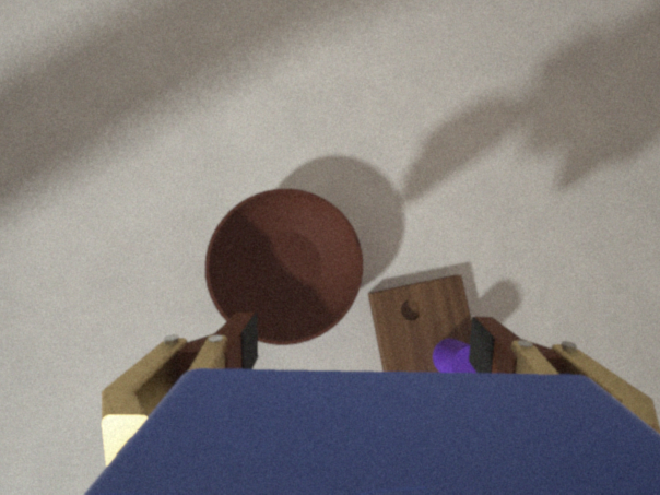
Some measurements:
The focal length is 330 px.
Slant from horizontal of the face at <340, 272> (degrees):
42
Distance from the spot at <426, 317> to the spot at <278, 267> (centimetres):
11
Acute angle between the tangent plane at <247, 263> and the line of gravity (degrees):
60
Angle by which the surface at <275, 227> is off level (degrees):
32
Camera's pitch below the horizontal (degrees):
82
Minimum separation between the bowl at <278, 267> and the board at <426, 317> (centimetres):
2
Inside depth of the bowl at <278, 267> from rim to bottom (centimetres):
3
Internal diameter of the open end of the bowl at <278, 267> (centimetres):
9
